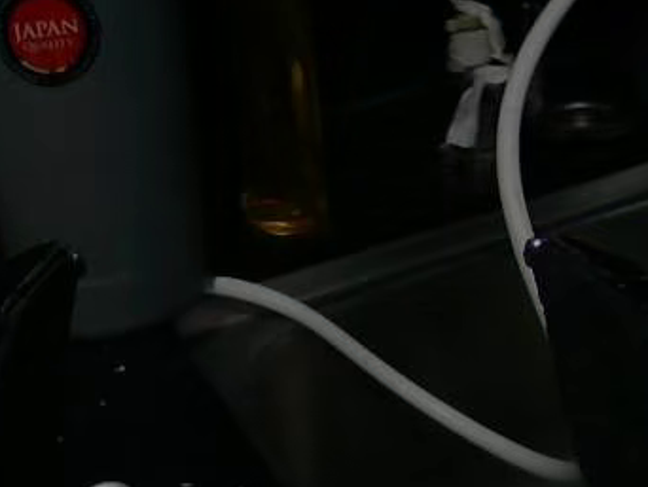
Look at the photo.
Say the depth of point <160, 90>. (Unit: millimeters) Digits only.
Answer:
351
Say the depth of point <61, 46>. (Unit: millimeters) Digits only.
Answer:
317
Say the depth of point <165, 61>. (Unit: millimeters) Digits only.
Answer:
349
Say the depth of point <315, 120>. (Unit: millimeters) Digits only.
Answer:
468
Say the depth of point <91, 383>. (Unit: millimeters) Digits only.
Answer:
352
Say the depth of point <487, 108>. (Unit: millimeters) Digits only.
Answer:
518
